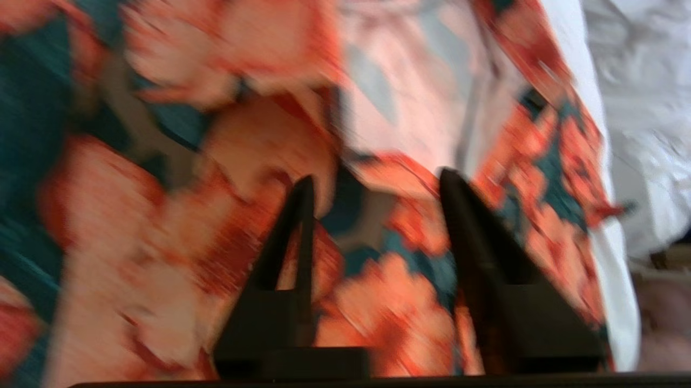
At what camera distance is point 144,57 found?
14.4 centimetres

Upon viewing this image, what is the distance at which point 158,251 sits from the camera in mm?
148

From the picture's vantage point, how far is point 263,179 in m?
0.167

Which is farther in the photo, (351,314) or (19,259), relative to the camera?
(351,314)

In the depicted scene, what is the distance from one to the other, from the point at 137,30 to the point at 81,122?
44 mm

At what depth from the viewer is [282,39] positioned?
0.462 ft

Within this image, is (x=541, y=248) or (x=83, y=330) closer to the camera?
(x=83, y=330)

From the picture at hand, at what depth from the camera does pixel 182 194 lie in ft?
0.500

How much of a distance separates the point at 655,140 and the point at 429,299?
0.898m

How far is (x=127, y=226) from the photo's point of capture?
0.464ft

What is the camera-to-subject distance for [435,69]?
0.278 meters

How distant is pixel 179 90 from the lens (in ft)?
0.492

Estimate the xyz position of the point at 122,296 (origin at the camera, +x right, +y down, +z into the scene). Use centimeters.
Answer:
(-9.1, 4.0, 14.0)

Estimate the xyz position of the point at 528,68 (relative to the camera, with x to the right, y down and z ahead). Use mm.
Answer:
(151, -107, 294)

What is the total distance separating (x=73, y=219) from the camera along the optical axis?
0.130m

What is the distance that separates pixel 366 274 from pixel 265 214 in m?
0.079

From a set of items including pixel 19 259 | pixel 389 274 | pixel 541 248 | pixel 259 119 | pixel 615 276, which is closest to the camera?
pixel 19 259

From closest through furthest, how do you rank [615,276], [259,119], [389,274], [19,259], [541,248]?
[19,259] < [259,119] < [389,274] < [541,248] < [615,276]

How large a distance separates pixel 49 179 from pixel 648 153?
1.069m

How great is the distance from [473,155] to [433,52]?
88mm

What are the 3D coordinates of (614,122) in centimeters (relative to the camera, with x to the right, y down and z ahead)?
(62.5, -17.5, 82.4)

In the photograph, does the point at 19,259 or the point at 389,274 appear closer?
the point at 19,259

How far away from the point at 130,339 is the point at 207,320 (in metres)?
0.030
